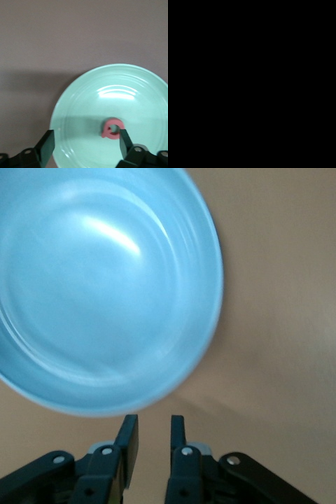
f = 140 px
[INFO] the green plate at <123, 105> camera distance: 21 cm.
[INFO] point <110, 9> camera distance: 21 cm.
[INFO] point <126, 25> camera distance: 21 cm.
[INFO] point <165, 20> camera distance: 21 cm.
